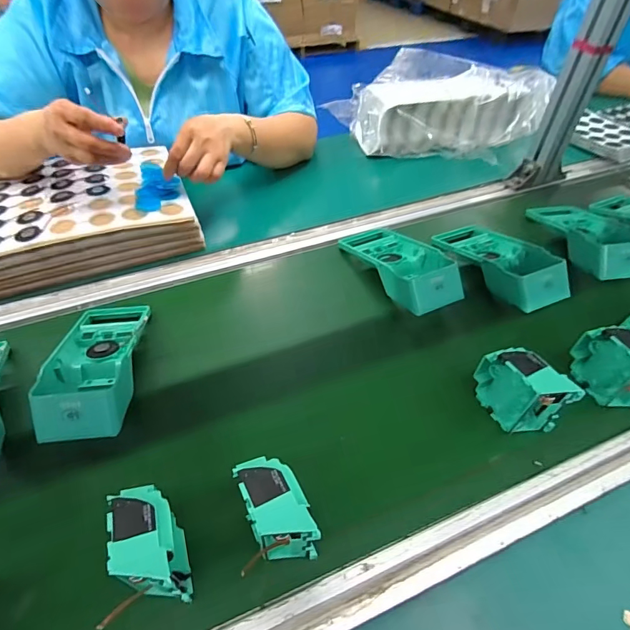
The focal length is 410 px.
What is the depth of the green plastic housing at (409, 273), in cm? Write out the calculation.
Edge pixels: (339, 241), (463, 298)
Actual span ≈ 18.7 cm
Apparent span = √((463 - 339)² + (298 - 241)²) = 136 px
Distance from the camera = focal length × actual span / apparent span = 410 × 18.7 / 136 = 56.4 cm
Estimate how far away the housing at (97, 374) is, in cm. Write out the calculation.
Edge pixels: (99, 308), (70, 442)
Actual span ≈ 15.0 cm
Apparent span = √((99 - 70)² + (442 - 308)²) = 137 px
Distance from the camera = focal length × actual span / apparent span = 410 × 15.0 / 137 = 44.9 cm
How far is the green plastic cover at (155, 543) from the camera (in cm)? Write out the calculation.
Edge pixels: (150, 484), (150, 596)
Actual span ≈ 8.5 cm
Apparent span = 596 - 484 = 112 px
Distance from the camera = focal length × actual span / apparent span = 410 × 8.5 / 112 = 31.1 cm
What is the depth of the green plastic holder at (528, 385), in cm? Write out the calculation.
Edge pixels: (482, 357), (554, 427)
Actual span ≈ 10.0 cm
Apparent span = √((554 - 482)² + (427 - 357)²) = 100 px
Distance from the camera = focal length × actual span / apparent span = 410 × 10.0 / 100 = 41.0 cm
